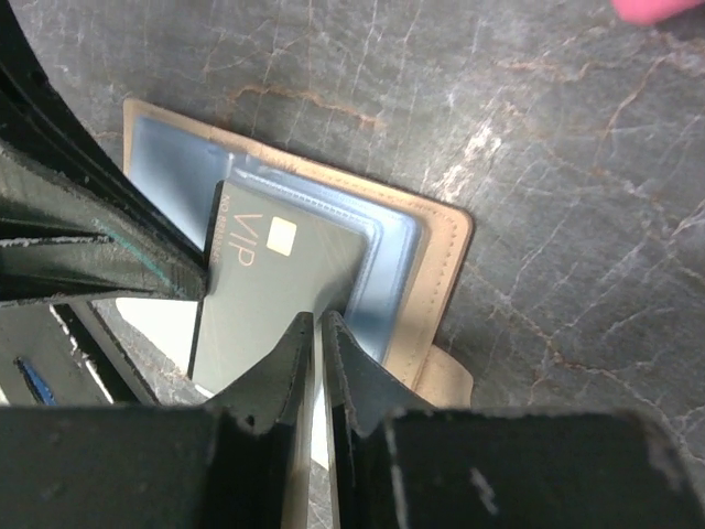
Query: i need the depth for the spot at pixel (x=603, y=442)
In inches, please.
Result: 1.3 in
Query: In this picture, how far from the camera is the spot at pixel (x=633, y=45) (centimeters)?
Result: 10.8 cm
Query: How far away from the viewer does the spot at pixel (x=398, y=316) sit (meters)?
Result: 0.145 m
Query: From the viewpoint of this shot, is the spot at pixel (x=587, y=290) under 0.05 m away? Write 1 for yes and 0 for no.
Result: 0
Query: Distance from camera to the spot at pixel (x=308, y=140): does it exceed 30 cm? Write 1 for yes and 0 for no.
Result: 0
